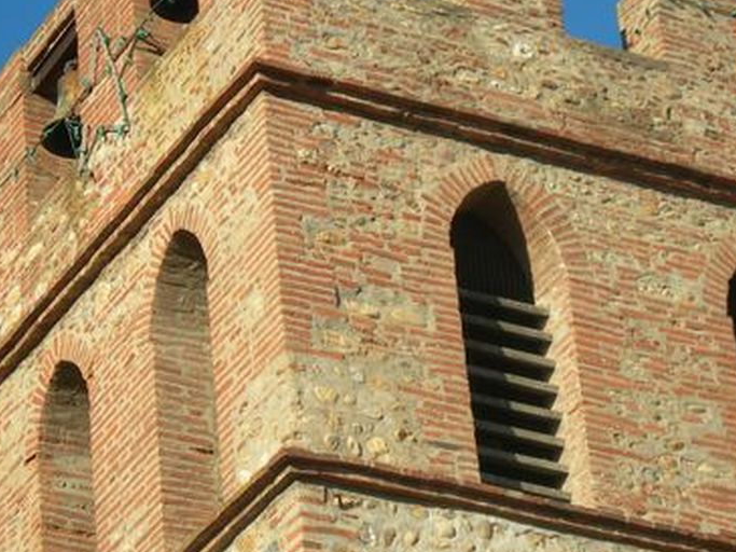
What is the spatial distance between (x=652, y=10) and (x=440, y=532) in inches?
217

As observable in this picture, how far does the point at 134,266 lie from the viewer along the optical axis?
1042 inches

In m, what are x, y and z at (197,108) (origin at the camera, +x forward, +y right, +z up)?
(26.03, -1.16, 1.14)

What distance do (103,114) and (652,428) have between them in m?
4.95

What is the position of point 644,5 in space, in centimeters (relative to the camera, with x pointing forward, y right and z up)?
(2772, 201, 196)

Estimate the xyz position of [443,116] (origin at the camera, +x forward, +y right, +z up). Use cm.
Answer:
(2573, 51, 107)

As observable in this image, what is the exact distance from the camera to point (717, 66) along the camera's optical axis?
2760 cm

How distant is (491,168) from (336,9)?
151 centimetres

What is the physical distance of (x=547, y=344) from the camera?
25.7 meters

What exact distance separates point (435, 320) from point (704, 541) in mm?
2245

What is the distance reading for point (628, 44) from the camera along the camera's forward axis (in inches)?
1094

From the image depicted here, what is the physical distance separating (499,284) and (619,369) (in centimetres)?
109

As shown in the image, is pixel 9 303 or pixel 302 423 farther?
pixel 9 303

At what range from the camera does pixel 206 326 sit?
26022 millimetres

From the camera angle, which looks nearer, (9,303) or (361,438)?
(361,438)

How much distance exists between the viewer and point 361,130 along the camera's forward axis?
25.4 metres

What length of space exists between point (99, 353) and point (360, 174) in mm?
2668

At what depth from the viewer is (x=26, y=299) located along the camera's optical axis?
91.5 ft

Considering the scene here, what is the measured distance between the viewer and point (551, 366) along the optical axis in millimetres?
25549

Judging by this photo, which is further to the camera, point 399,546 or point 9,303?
point 9,303

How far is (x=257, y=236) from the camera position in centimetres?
2480
